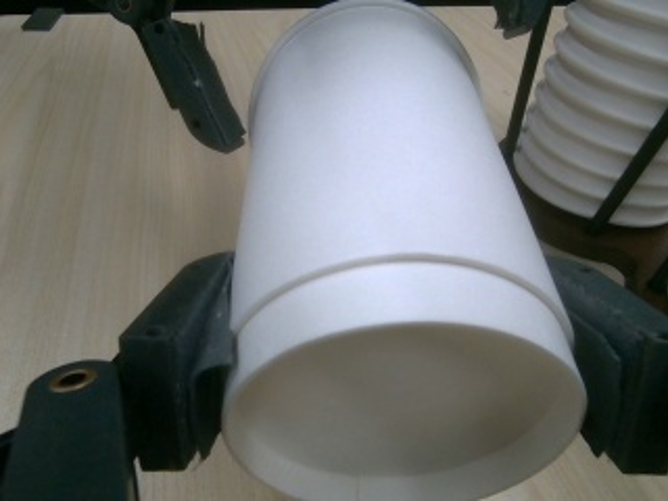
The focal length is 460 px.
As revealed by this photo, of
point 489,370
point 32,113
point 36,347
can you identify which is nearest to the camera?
point 489,370

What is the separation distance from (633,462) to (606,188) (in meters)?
0.168

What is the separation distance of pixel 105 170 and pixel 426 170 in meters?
0.226

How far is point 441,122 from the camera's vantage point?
3.21 inches

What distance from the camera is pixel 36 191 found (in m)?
0.233

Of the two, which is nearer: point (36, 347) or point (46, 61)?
point (36, 347)

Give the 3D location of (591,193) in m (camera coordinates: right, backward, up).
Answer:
(0.117, -0.203, 0.026)

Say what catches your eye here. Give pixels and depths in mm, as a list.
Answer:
- cup (380, 209): 65 mm
- stacks (629, 126): 181 mm

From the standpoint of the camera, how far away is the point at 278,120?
91 mm

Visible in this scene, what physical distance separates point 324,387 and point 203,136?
0.093 metres

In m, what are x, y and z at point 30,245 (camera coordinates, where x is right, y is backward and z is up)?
(-0.137, -0.207, 0.002)

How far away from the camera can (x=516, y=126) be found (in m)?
0.238

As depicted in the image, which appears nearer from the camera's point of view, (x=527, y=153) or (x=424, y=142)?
(x=424, y=142)

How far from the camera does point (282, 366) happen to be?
6.3 cm

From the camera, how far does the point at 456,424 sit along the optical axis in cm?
7.3

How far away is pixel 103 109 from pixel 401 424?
0.969ft

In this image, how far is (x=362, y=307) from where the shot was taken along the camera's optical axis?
0.056m

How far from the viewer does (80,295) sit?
7.39 inches
